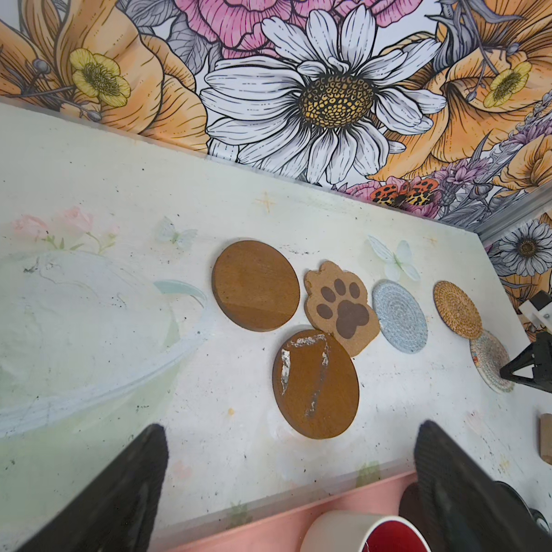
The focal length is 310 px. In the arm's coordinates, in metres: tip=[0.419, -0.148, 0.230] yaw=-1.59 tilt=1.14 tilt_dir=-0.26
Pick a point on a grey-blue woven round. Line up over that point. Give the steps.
Grey-blue woven round: pixel (401, 317)
Spot straight below the gripper: (163, 480)
Gap right in the image ≈ 0.301 m
Gap up in the image ≈ 0.200 m
Image right, in the arm's axes = (cos(yaw), sin(yaw)) = (cos(-1.59), sin(-1.59)) = (-0.019, -1.000)
Image up, in the arm's axes = (-sin(yaw), cos(yaw)) = (1.000, -0.019)
Move = gap right × image right + gap up × image up = 0.301 × (-0.019, -1.000) + 0.200 × (1.000, -0.019) = (0.194, -0.305) m
New position = tip + move = (0.419, -0.148) + (0.194, -0.305) = (0.613, -0.453) m
Distance to move = √(0.194² + (-0.305)²) = 0.361 m
Lined up already (within 0.02 m)? 0.361 ≥ 0.02, so no
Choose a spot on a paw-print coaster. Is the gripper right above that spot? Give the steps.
Paw-print coaster: pixel (339, 313)
Spot straight below the gripper: (163, 480)
Gap right in the image ≈ 0.186 m
Gap up in the image ≈ 0.180 m
Image right, in the arm's axes = (cos(yaw), sin(yaw)) = (cos(-1.59), sin(-1.59)) = (-0.019, -1.000)
Image up, in the arm's axes = (-sin(yaw), cos(yaw)) = (1.000, -0.019)
Move = gap right × image right + gap up × image up = 0.186 × (-0.019, -1.000) + 0.180 × (1.000, -0.019) = (0.176, -0.189) m
New position = tip + move = (0.419, -0.148) + (0.176, -0.189) = (0.595, -0.337) m
Distance to move = √(0.176² + (-0.189)²) = 0.258 m
Lined up (within 0.02 m)? 0.258 ≥ 0.02, so no
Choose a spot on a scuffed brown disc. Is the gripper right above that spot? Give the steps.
Scuffed brown disc: pixel (315, 380)
Spot straight below the gripper: (163, 480)
Gap right in the image ≈ 0.140 m
Gap up in the image ≈ 0.090 m
Image right, in the arm's axes = (cos(yaw), sin(yaw)) = (cos(-1.59), sin(-1.59)) = (-0.019, -1.000)
Image up, in the arm's axes = (-sin(yaw), cos(yaw)) = (1.000, -0.019)
Move = gap right × image right + gap up × image up = 0.140 × (-0.019, -1.000) + 0.090 × (1.000, -0.019) = (0.087, -0.142) m
New position = tip + move = (0.419, -0.148) + (0.087, -0.142) = (0.506, -0.290) m
Distance to move = √(0.087² + (-0.142)²) = 0.167 m
Lined up (within 0.02 m)? 0.167 ≥ 0.02, so no
